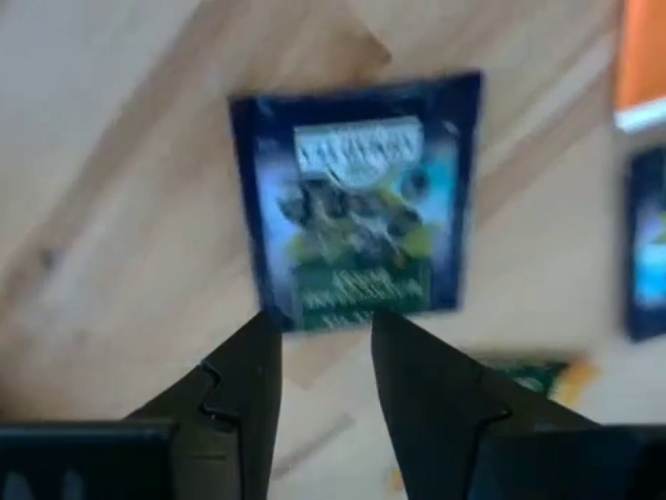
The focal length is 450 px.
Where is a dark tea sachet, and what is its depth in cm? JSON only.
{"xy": [354, 157], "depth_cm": 12.1}
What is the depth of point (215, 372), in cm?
7.1
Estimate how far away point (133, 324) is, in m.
0.142
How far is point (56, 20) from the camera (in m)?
0.101
